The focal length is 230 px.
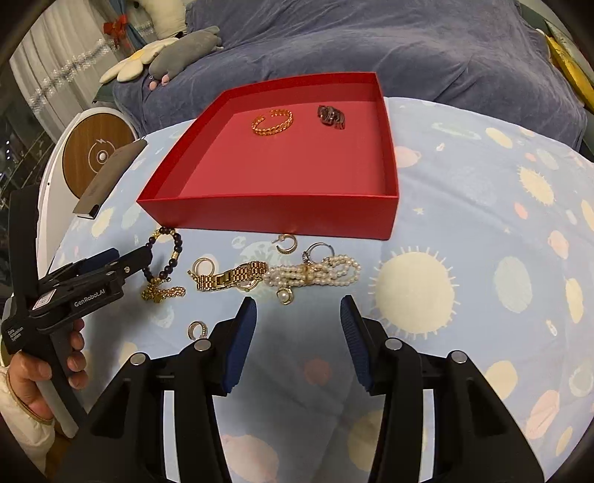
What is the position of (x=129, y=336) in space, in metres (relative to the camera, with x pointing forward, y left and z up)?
(0.171, 0.170, -0.096)

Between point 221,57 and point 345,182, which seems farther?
point 221,57

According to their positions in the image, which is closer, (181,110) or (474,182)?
(474,182)

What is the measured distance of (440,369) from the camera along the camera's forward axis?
64mm

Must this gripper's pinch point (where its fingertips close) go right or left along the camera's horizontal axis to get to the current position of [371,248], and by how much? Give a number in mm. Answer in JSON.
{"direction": "right", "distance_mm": 56}

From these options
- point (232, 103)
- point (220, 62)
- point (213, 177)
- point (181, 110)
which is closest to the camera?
point (213, 177)

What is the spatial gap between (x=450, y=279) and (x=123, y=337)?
11.99 inches

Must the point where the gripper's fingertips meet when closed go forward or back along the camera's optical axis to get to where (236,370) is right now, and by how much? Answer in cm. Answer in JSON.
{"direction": "back", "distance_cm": 5.2}

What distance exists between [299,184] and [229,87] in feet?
2.439

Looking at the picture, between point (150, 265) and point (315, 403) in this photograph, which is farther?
point (150, 265)

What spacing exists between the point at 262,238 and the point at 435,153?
0.658 feet

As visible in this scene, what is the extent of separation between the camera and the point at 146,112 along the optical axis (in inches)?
32.12

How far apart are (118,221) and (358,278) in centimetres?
34.4

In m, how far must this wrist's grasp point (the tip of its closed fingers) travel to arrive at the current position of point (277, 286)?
0.043

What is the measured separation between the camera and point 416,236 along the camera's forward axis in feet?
0.537

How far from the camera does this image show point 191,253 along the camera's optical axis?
0.204m

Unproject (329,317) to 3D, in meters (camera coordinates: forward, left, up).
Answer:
(0.149, -0.022, -0.052)

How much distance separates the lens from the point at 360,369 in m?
0.076

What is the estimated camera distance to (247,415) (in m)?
0.122

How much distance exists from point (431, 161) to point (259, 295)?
20.9 cm

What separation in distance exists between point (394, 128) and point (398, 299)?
20.1 cm

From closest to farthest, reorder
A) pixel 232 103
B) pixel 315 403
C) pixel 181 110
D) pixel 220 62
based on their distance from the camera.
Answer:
pixel 315 403
pixel 232 103
pixel 220 62
pixel 181 110

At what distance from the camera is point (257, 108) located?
1.069ft

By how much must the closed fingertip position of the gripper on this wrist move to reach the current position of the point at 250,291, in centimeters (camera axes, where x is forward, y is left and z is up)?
(4.3, 3.7, -0.2)

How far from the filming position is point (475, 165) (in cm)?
18.3

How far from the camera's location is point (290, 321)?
15.4 cm

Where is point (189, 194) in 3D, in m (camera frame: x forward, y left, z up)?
(0.250, 0.129, 0.056)
